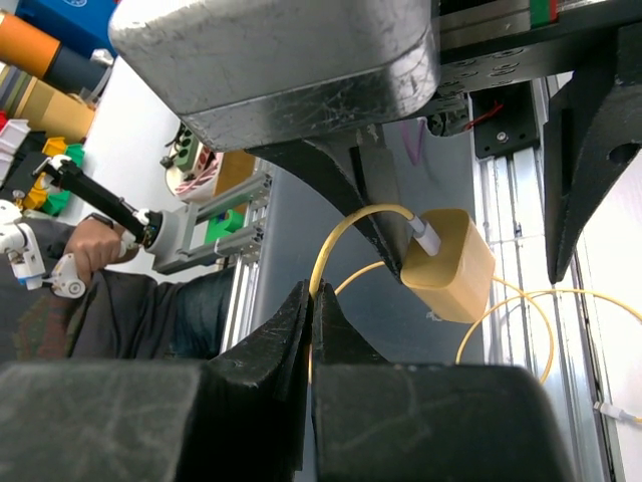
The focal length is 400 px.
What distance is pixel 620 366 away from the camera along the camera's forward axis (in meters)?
0.317

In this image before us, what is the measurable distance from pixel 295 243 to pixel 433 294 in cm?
52.3

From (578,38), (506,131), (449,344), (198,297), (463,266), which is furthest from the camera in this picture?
(198,297)

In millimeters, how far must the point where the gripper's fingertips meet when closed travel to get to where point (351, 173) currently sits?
45

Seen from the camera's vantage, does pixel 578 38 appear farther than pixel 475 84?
No

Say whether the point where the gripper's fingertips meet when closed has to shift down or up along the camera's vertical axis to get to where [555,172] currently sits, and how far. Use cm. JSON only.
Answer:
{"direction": "up", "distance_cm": 4.3}

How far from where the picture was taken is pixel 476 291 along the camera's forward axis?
0.180 meters

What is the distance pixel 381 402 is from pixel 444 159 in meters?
0.518

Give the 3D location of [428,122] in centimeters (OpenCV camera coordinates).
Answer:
(14.1, -16.4, 55.3)

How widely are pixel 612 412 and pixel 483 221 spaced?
213 millimetres

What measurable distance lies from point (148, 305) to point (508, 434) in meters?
1.097

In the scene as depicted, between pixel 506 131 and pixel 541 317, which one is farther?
pixel 506 131

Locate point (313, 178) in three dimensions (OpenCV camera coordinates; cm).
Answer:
(-0.5, -2.1, 14.0)

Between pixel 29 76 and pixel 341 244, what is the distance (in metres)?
2.125

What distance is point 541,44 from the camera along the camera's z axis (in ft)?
0.303

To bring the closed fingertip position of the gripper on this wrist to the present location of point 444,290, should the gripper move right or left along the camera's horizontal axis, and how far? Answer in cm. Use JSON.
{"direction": "right", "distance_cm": 5.5}

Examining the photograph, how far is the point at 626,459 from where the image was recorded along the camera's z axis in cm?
29.7

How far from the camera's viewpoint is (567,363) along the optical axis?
343 millimetres

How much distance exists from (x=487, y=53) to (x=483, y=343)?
1.172ft

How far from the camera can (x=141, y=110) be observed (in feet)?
7.357

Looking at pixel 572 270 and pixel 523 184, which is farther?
pixel 523 184

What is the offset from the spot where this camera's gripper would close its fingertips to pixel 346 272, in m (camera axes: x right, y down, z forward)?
(0.031, 0.031, 0.426)

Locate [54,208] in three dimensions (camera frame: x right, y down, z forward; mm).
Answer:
(-1209, -135, 1719)

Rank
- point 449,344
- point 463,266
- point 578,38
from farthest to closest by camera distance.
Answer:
point 449,344 → point 463,266 → point 578,38

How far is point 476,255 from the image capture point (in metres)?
0.178

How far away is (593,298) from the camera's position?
0.347m

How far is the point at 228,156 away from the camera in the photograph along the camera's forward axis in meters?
1.213
